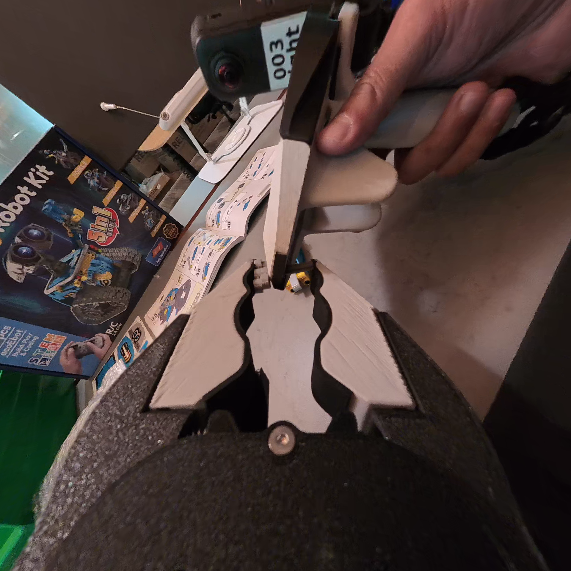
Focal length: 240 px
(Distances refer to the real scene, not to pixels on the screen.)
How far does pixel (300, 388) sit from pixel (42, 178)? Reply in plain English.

They're about 434 millimeters apart.

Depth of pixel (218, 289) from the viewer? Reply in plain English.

Estimated at 106 millimeters.

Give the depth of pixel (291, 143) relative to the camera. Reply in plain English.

Estimated at 108 millimeters.

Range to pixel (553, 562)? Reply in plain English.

Roughly 79 millimeters from the viewpoint.

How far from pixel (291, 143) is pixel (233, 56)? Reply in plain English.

106 millimeters

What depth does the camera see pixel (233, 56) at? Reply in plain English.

157 millimeters.

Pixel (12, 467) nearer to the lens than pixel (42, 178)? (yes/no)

yes

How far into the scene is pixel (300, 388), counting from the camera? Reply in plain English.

Somewhere near 182 millimeters.

